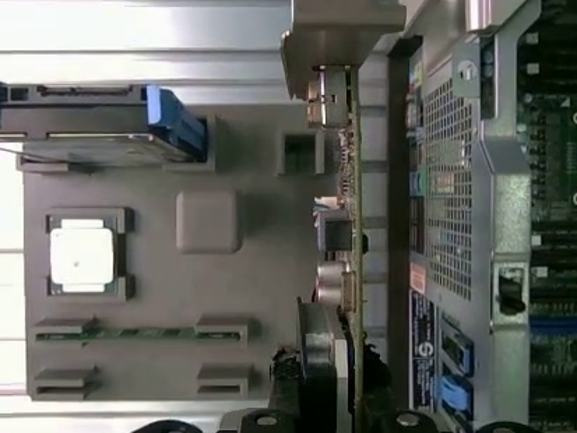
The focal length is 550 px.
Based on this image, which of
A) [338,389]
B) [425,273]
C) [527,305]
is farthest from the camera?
[425,273]

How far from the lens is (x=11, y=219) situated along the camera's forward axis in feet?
1.28

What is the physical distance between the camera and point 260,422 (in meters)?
0.11

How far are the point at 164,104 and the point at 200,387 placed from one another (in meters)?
0.22

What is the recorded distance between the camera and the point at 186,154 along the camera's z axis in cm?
31.2

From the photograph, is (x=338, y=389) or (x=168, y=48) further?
(x=168, y=48)

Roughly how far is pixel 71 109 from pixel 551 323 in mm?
331

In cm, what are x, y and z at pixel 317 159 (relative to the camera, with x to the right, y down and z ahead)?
(1.9, -3.6, 34.8)

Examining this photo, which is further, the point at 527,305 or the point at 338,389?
the point at 527,305

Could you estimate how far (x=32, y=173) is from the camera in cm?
38.4

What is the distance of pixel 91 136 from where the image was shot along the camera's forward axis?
0.24 m

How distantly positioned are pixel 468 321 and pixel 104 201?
256mm

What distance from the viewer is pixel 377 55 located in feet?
1.27

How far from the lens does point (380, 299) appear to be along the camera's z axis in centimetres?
39.2

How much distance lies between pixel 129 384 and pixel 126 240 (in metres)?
0.10

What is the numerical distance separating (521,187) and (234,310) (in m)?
0.23

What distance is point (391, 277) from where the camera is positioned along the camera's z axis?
0.38 m

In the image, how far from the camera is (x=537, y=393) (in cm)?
37.9

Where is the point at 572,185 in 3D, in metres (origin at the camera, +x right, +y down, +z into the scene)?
(0.196, -0.022, 0.373)

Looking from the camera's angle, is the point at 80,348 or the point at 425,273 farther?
the point at 80,348

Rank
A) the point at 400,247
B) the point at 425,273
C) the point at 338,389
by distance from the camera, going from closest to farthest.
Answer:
the point at 338,389
the point at 425,273
the point at 400,247

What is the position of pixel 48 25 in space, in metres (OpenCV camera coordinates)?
(-0.170, -0.135, 0.389)

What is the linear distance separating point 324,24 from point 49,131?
0.526 feet
